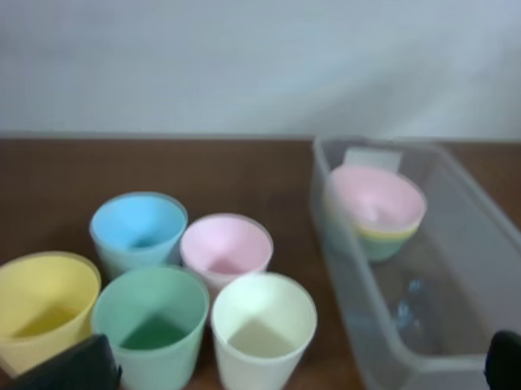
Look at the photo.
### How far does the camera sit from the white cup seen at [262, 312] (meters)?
Depth: 0.331 m.

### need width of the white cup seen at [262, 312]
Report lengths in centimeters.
Something like 7.2 cm.

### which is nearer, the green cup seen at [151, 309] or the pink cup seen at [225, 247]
The green cup is nearer the lens.

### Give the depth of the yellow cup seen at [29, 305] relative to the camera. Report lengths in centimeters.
Estimated at 29.5 cm.

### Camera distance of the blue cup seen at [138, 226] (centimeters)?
The camera is 36.8 cm from the blue cup seen at [138, 226].

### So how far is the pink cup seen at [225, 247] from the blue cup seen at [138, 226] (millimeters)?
Straight line: 86 mm.

